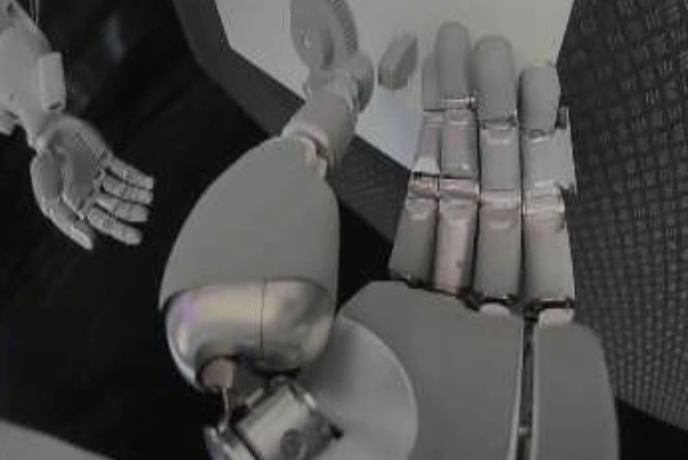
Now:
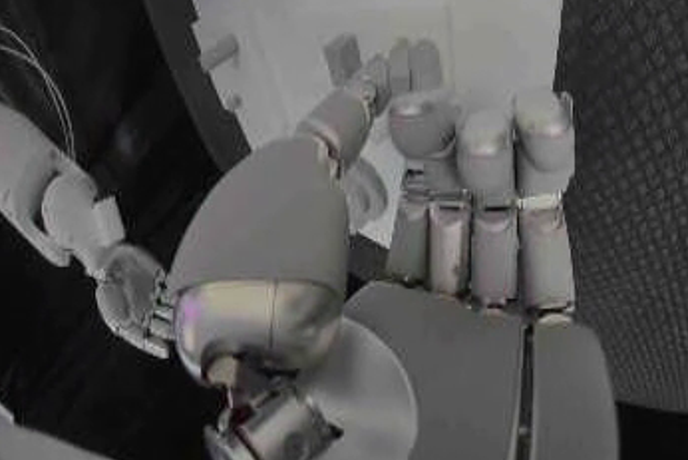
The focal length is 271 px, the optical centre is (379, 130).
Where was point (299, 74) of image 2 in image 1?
out of view
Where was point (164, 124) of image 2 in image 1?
[150, 23]
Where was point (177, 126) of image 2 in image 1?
[164, 26]
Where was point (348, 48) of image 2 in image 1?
out of view
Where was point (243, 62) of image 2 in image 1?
out of view
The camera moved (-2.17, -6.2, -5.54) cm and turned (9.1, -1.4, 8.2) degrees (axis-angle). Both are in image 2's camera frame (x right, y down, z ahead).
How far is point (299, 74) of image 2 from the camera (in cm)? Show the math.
Same point in image 1: out of view, so can't triangulate
Depth ≈ 21.6 cm
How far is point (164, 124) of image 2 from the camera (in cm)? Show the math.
Same point in image 1: (150, 23)
Lens distortion: too large to triangulate
Depth ≈ 101.4 cm
